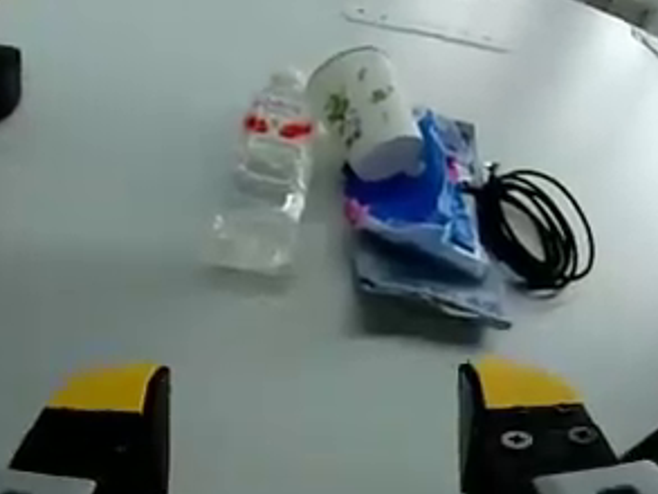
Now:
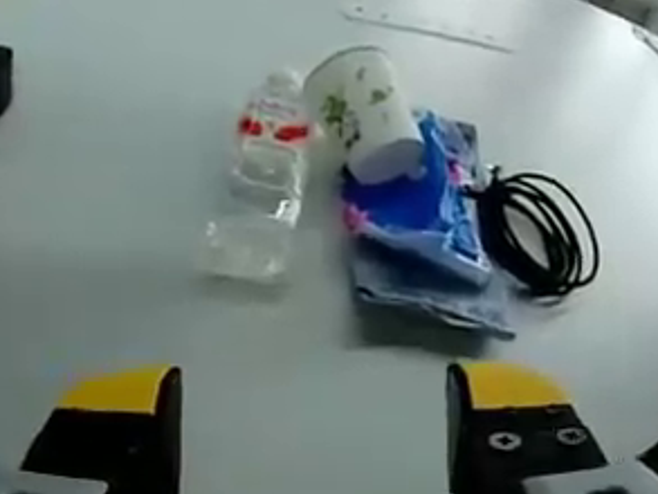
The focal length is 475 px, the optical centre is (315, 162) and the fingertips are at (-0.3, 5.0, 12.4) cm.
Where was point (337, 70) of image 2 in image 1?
[339, 70]
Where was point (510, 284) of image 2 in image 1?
[507, 277]
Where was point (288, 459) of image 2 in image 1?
[292, 445]
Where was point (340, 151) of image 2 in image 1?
[341, 148]
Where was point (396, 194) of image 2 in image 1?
[395, 190]
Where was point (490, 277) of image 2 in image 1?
[488, 269]
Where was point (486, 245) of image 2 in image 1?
[483, 239]
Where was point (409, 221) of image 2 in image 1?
[410, 214]
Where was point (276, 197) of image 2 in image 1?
[282, 191]
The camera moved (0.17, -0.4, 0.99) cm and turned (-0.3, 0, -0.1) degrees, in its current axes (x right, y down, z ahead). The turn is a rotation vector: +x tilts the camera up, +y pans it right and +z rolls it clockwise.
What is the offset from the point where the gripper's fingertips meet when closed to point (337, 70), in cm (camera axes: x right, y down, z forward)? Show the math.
Same point in image 1: (339, 70)
Lens distortion: small
Corrected for the turn = (339, 70) rotated by (0.3, 0, 0.1) degrees = (339, 67)
Disparity in y = 67 - 70 = -3 px, too small to triangulate
Estimated depth ~ 32.4 cm
Right of the camera ~ 1.6 cm
Down from the camera ~ -6.4 cm
Offset = (right, down, depth) - fingertips = (1.6, -6.4, 32.4) - (-0.3, 5.0, 12.4) = (1.9, -11.4, 20.0) cm
Between the fingers? no
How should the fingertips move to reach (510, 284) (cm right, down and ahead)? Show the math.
Same point in image 1: (507, 277)
Lens distortion: too large to triangulate
Estimated depth ~ 31.8 cm
Right of the camera ~ 14.3 cm
Down from the camera ~ 8.9 cm
Offset = (right, down, depth) - fingertips = (14.3, 8.9, 31.8) - (-0.3, 5.0, 12.4) = (14.6, 3.9, 19.4) cm
Between the fingers? no
